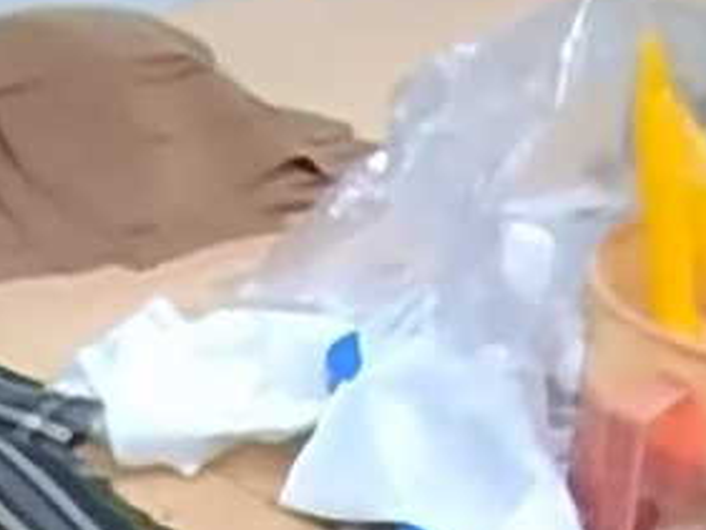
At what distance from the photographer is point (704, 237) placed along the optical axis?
2.047 feet

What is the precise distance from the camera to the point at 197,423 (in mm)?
688

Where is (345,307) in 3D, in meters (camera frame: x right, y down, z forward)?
(-0.004, 0.019, 0.775)

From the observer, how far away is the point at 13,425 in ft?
2.247

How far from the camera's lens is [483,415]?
2.128 ft

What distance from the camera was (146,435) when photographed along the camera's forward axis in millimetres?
682

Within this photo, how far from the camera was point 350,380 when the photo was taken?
709 mm

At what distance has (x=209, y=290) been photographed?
79.2cm

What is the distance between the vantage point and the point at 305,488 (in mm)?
672

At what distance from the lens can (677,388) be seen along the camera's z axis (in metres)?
0.556

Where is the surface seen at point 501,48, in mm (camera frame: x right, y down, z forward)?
(50, -74, 617)

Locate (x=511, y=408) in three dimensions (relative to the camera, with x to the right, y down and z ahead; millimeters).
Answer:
(56, 52, 648)
